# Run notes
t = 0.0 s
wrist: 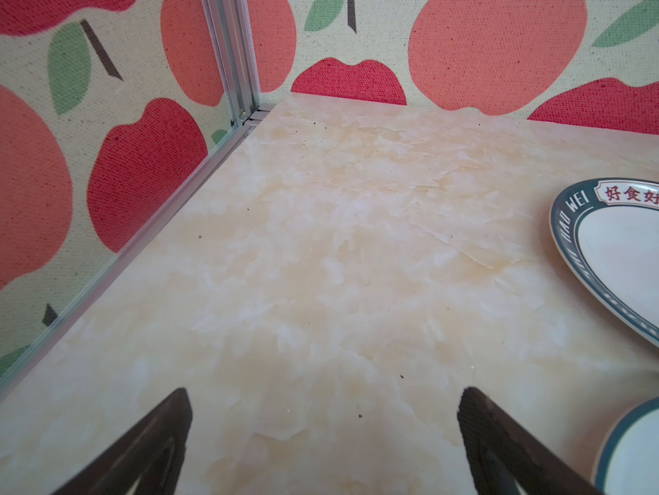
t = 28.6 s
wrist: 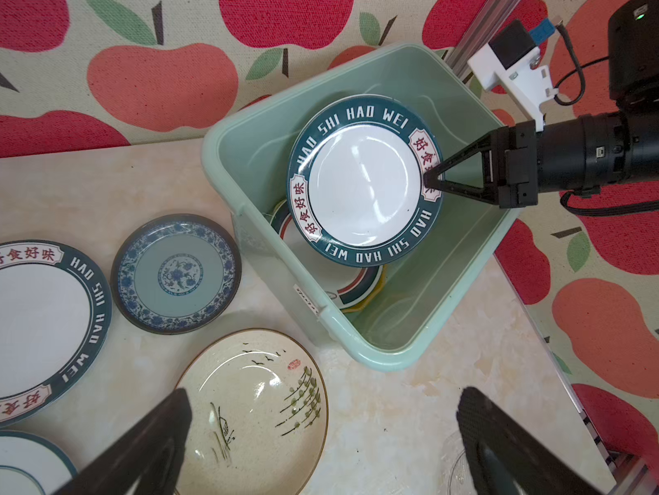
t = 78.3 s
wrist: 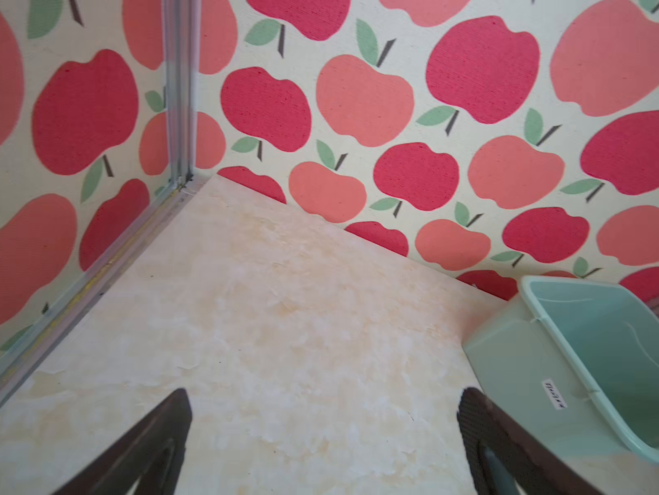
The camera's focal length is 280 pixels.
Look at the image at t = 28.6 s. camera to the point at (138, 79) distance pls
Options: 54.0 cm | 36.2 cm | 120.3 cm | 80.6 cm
36.2 cm
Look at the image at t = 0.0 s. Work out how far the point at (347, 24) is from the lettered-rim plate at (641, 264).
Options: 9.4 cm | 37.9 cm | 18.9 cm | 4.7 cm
37.9 cm
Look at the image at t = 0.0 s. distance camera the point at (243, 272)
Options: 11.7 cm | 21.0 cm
21.0 cm
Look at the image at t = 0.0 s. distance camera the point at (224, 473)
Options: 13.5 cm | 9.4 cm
13.5 cm
